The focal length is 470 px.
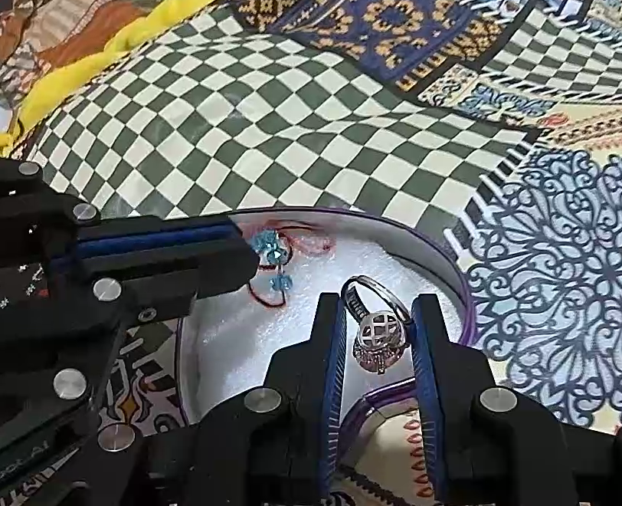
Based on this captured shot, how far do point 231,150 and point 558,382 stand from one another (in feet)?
0.574

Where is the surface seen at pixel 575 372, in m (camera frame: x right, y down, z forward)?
(0.090, 0.045, 0.143)

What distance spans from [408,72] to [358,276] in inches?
6.58

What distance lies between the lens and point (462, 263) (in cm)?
17.4

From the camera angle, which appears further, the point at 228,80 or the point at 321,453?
the point at 228,80

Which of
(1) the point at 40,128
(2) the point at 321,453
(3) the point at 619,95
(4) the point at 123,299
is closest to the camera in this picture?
(2) the point at 321,453

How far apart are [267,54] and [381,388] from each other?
210mm

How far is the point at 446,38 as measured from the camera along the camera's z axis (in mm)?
288

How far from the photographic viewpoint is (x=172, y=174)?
0.228m

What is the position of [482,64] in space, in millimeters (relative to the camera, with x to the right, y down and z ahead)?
(110, -121, 273)

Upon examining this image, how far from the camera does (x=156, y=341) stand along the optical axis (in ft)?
0.637

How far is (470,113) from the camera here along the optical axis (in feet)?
0.771

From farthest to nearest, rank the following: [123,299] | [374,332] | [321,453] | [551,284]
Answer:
[551,284] → [374,332] → [123,299] → [321,453]

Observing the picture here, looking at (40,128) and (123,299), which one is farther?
(40,128)

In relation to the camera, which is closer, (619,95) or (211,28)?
(619,95)

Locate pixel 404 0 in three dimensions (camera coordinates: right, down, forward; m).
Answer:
(0.065, -0.183, 0.305)

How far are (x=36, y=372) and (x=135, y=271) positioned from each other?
1.57 inches

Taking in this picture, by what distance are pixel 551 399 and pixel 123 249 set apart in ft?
0.464

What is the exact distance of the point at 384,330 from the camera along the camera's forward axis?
0.129 m

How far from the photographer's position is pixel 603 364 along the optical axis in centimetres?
14.0

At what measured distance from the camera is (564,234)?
164 millimetres

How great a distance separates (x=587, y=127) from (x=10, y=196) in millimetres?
238

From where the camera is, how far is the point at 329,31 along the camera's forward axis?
29.1cm
